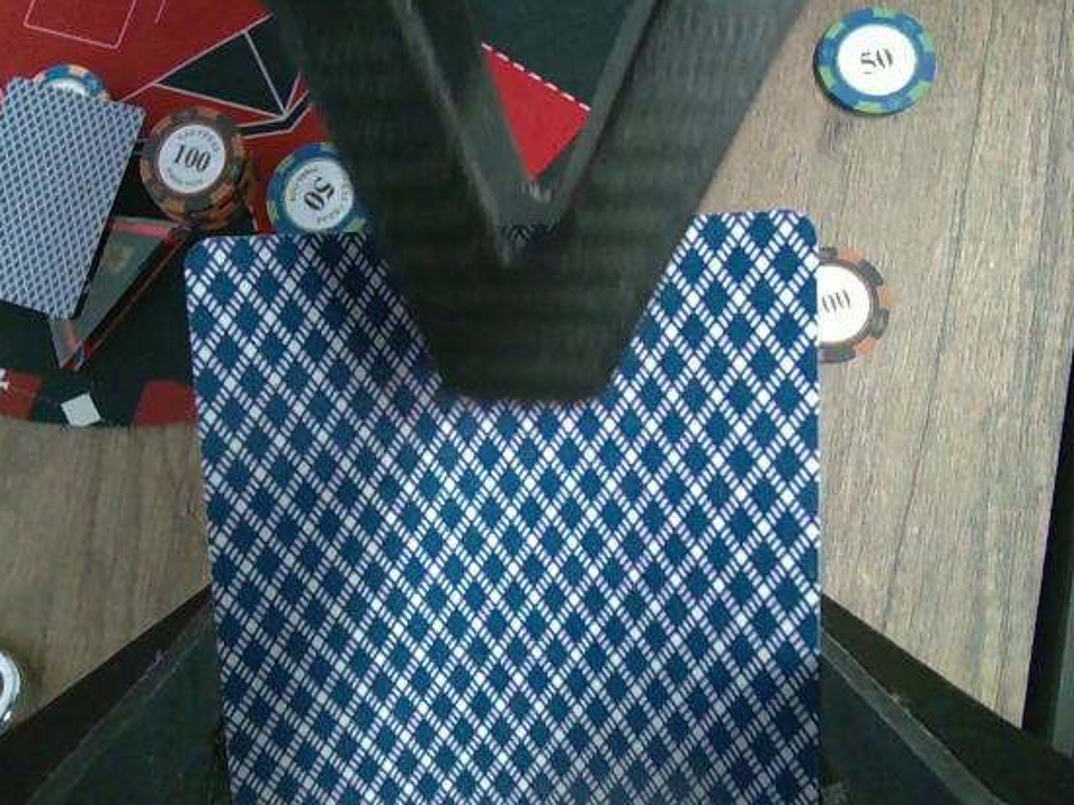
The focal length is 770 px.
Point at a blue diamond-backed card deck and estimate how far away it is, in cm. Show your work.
Location: (486, 601)
Opposite edges: (206, 516), (817, 507)
Apparent size = sqrt((817 - 206)^2 + (516 - 507)^2) = 611 px
Physical size ≈ 5.9 cm
Distance = focal length * physical size / apparent size = 770 * 5.9 / 611 = 7.4 cm
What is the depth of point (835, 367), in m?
0.26
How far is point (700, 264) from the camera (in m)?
0.07
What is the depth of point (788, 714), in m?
0.07
